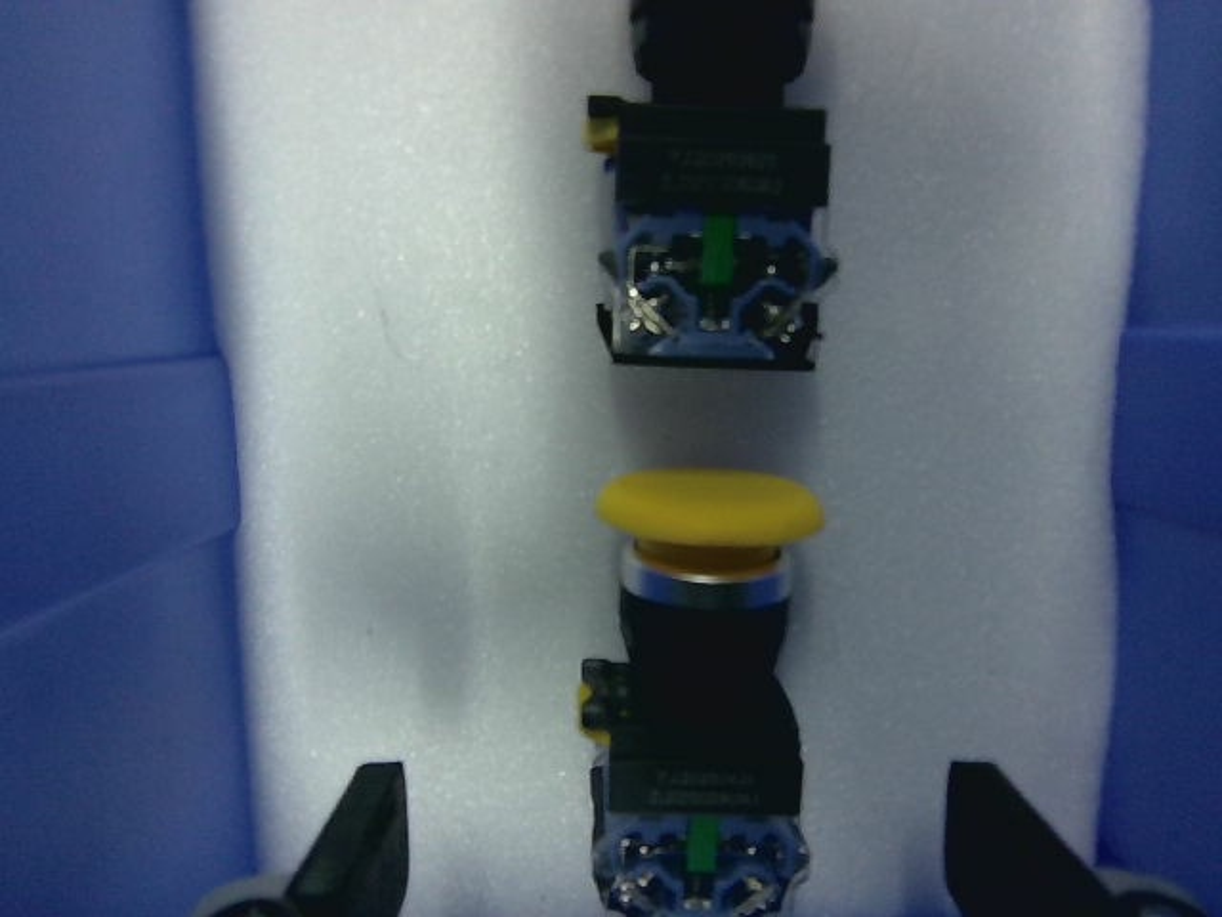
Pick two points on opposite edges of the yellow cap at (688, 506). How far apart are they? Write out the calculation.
Actual size ≈ 3.9 cm
Endpoints: (598, 503), (821, 512)
Apparent size = √((821 - 598)² + (512 - 503)²) = 223 px
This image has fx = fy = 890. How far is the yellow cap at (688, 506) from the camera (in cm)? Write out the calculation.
Depth = focal length × actual size / apparent size = 890 × 3.9 / 223 = 15.6 cm
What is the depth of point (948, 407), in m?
0.169
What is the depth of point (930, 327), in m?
0.167
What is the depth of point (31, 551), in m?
0.115
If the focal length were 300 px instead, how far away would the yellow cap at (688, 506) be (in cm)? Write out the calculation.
Depth = focal length × actual size / apparent size = 300 × 3.9 / 223 = 5.2 cm
